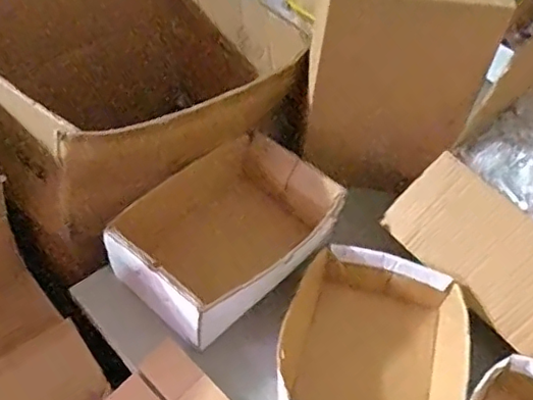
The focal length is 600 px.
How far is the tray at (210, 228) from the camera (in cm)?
74.5
